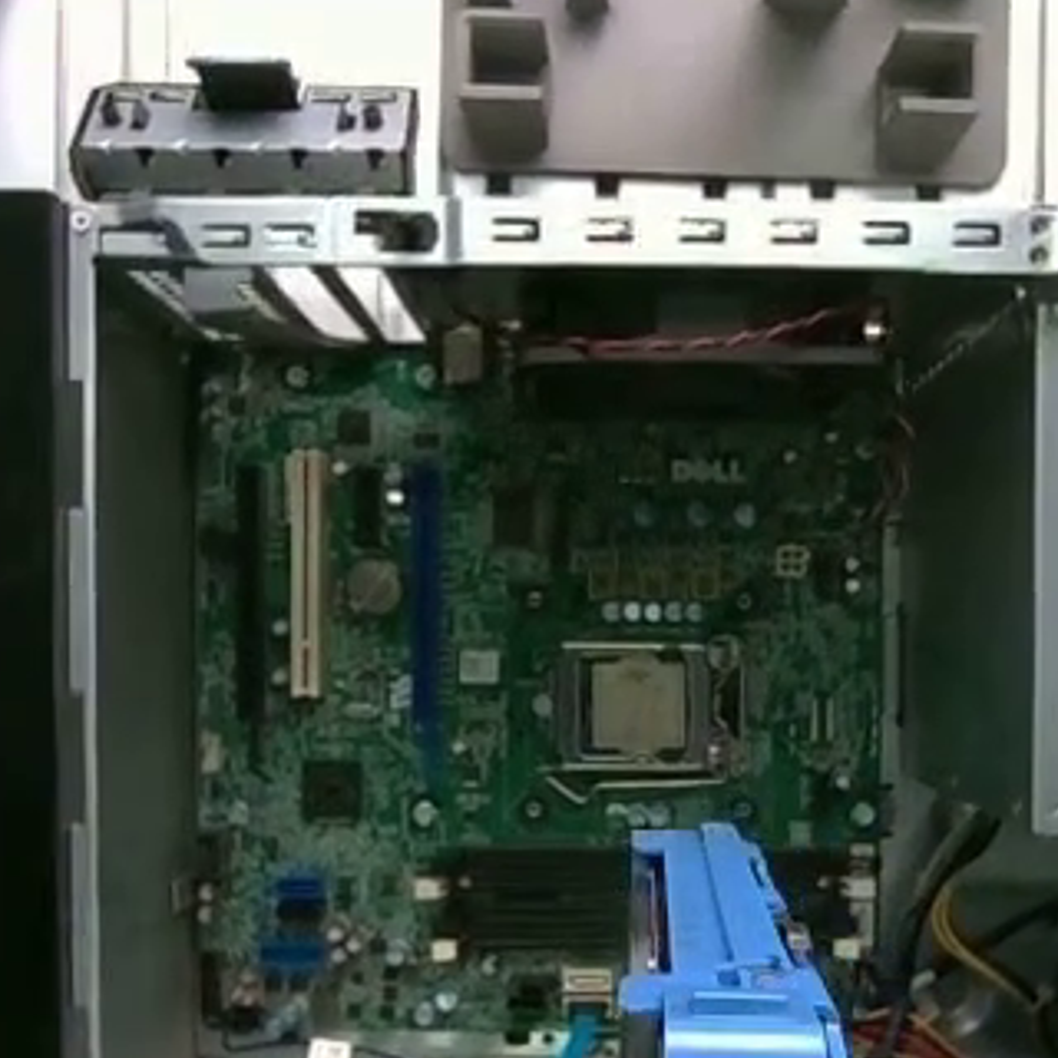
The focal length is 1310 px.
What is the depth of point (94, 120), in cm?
34.9
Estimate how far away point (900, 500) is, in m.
0.477
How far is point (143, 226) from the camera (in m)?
0.314
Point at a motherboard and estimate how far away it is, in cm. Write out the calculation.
Pixel: (533, 613)
Edges: (198, 682), (885, 707)
Apparent span = sqrt((885 - 198)^2 + (707 - 682)^2) = 687 px
Real span ≈ 24.8 cm
Distance from the camera = focal length * real span / apparent span = 1310 * 24.8 / 687 = 47.3 cm
